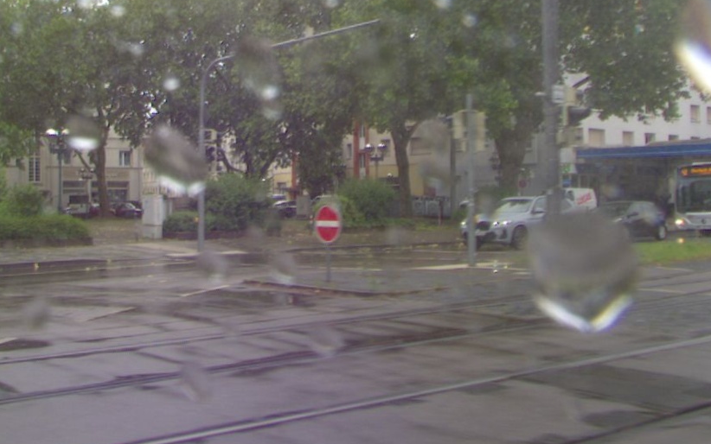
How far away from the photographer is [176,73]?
55689 mm

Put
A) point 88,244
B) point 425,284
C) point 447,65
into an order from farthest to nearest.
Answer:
1. point 447,65
2. point 88,244
3. point 425,284

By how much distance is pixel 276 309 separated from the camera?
11488 millimetres

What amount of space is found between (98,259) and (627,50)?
30926mm

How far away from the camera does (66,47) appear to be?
5800cm

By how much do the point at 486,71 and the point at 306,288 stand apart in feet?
94.5

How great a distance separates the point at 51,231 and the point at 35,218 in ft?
2.50

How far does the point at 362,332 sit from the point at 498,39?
31.3 meters

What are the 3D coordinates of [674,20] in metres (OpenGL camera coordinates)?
(13.82, 8.66, -40.27)

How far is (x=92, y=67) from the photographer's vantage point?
204 feet

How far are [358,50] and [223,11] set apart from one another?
22.6m

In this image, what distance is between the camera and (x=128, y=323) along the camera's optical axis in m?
9.91

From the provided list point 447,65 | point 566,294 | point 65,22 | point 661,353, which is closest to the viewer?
point 661,353

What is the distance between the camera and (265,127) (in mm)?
53998

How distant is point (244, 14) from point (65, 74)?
12.7m

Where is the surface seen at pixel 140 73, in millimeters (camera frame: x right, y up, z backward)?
(-16985, 11262, -65061)

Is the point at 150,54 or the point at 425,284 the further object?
the point at 150,54

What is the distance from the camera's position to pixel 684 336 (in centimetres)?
960

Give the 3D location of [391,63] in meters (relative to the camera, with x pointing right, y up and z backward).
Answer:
(1.54, 7.15, -40.45)

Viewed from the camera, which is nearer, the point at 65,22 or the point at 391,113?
the point at 391,113

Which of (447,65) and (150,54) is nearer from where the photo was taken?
(447,65)

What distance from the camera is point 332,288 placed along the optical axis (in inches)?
521

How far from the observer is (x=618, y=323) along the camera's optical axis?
10.4 m
